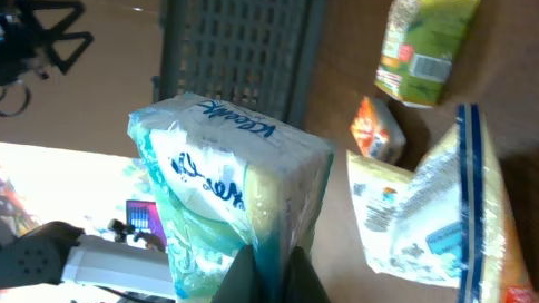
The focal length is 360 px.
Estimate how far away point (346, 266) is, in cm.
47.4
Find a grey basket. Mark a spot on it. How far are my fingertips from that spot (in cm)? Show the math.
Where the fingertips would meet: pixel (269, 265), depth ≈ 9.5 cm
Grey basket: pixel (243, 3), depth ≈ 61.1 cm
Forward = object depth - fingertip depth = 61.1 - 9.5 = 51.6 cm
Right of the fingertips ≈ -4.6 cm
Down from the fingertips ≈ -25.2 cm
Total distance = sqrt(forward^2 + right^2 + down^2) = sqrt(51.6^2 + (-4.6)^2 + (-25.2)^2) = 57.6 cm
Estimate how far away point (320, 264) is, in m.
0.556
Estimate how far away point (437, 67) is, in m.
0.321
